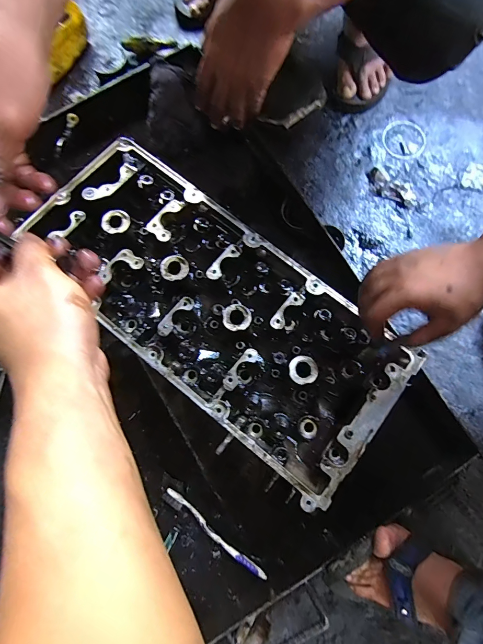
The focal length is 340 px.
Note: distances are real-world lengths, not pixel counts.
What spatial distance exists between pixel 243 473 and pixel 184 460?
9.1cm

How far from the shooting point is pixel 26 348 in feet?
0.66

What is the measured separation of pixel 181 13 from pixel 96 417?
818 millimetres

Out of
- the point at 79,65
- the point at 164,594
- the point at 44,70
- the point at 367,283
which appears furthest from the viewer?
the point at 79,65

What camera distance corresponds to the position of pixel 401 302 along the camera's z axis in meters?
0.34

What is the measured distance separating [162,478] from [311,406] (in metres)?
0.25

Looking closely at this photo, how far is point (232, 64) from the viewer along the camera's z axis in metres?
0.36

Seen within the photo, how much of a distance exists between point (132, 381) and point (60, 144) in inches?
13.82

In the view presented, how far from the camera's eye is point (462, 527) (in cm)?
50.4

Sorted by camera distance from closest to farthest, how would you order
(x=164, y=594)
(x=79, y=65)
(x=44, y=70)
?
1. (x=164, y=594)
2. (x=44, y=70)
3. (x=79, y=65)

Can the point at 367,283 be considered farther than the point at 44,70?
Yes

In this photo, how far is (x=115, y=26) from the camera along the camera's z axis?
0.69 metres

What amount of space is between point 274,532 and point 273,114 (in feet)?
2.28

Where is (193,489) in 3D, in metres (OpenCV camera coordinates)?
(-0.072, 0.248, 0.509)

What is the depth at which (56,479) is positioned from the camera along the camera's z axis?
0.16m

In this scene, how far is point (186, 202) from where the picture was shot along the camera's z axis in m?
0.48

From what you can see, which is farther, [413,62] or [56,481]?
[413,62]

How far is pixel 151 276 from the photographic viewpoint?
1.622ft

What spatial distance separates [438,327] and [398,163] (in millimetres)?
418

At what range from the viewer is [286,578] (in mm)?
473

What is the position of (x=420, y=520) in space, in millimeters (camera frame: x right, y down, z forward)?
(265, 294, 510)

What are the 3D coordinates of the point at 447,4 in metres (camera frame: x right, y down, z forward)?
(0.199, -0.306, 0.331)
